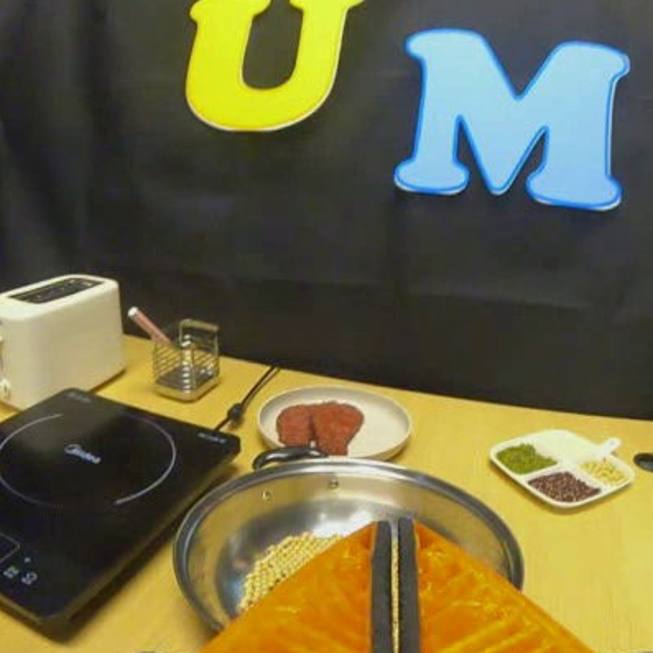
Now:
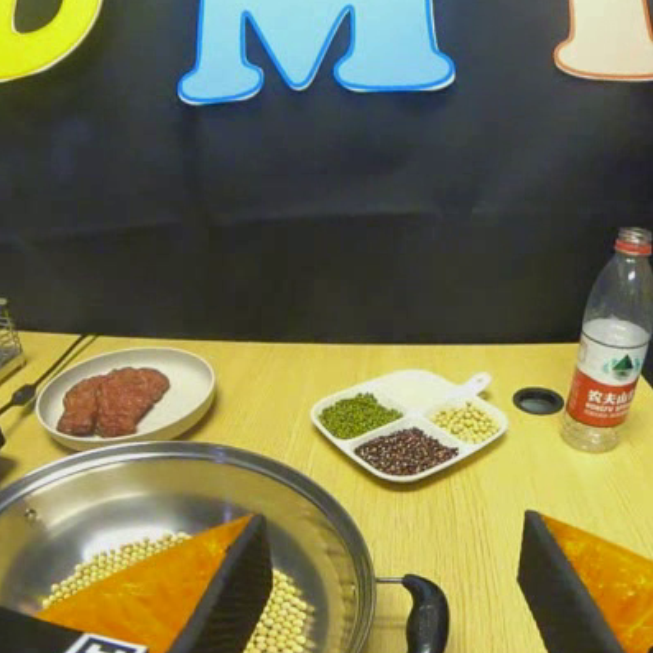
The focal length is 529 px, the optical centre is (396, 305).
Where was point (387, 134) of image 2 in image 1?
[559, 239]
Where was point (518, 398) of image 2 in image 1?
[637, 459]
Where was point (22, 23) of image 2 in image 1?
[251, 78]
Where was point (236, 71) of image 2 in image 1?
[446, 167]
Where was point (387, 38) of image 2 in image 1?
[572, 160]
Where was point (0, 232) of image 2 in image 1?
[195, 263]
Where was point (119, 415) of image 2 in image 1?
[332, 438]
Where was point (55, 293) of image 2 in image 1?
[250, 327]
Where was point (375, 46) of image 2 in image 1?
[562, 166]
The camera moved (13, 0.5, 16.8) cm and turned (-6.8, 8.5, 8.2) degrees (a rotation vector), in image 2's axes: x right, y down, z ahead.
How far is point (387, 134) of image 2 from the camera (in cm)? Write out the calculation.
Match in image 1: (559, 239)
Lens distortion: too large to triangulate
Estimated depth ≈ 63.8 cm
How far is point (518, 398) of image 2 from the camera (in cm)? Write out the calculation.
Match in image 1: (637, 459)
Lens distortion: too large to triangulate
Estimated depth ≈ 56.0 cm
